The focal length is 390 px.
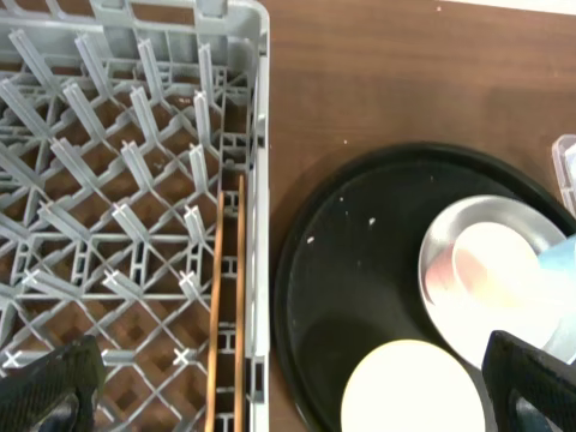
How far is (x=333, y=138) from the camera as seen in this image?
0.450 meters

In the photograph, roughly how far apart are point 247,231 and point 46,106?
0.867 feet

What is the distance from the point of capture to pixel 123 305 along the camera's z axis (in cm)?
34.4

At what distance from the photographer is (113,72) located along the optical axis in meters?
0.435

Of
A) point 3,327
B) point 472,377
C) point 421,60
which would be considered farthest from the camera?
point 421,60

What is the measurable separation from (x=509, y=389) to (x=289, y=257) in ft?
0.995

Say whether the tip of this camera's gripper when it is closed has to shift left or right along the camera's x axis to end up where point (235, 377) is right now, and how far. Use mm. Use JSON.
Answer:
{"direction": "left", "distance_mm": 45}

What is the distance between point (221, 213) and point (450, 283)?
23.3cm

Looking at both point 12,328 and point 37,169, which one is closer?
point 12,328

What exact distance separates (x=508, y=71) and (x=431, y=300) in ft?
1.159

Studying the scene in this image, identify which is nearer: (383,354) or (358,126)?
(383,354)

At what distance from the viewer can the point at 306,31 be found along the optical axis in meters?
0.503

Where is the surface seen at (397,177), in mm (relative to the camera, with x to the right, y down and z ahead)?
(124, -44, 436)

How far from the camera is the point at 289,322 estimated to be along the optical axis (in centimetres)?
36.7

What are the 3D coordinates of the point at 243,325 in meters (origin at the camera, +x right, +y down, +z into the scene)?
(-0.040, 0.097, 0.344)

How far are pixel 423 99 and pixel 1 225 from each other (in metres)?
0.464

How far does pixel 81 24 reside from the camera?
39.1cm

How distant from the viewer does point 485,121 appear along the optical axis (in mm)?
487

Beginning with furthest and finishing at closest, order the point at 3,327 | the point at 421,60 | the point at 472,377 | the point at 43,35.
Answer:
the point at 421,60 > the point at 43,35 > the point at 472,377 > the point at 3,327

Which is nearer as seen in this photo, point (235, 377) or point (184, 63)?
point (235, 377)

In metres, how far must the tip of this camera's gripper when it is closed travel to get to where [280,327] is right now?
0.271

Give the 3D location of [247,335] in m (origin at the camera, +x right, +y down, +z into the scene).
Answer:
(-0.031, 0.093, 0.305)

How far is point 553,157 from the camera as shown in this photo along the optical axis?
1.568 feet

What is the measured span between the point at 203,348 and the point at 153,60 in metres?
0.270

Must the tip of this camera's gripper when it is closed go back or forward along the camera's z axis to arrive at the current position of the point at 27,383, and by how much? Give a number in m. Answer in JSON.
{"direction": "back", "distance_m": 0.024}

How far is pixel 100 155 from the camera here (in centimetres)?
39.8

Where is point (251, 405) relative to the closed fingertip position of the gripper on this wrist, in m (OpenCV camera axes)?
(-0.026, 0.093, 0.166)
